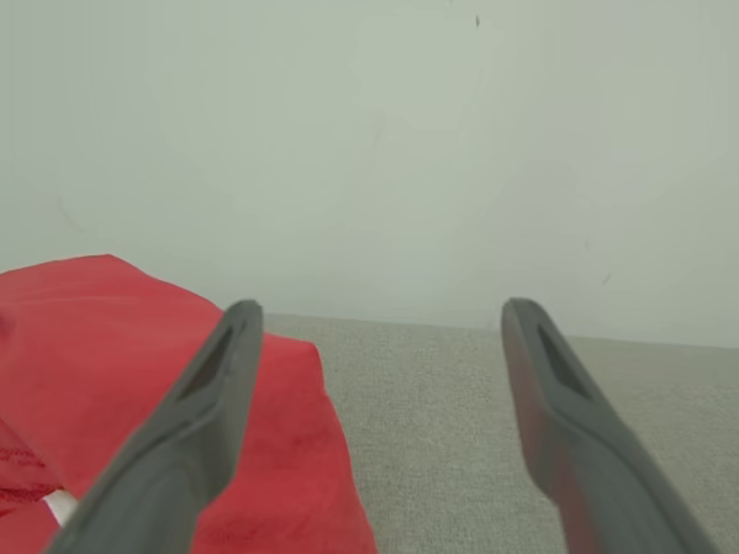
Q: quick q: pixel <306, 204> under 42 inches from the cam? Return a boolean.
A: true
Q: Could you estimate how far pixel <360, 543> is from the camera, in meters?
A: 0.253 meters
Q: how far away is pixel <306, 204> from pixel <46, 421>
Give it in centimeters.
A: 40.4 centimeters
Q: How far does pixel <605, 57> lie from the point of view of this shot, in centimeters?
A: 56.4 centimeters
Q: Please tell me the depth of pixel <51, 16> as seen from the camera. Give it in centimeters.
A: 54.8 centimeters
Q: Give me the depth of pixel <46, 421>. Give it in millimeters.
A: 236 millimeters
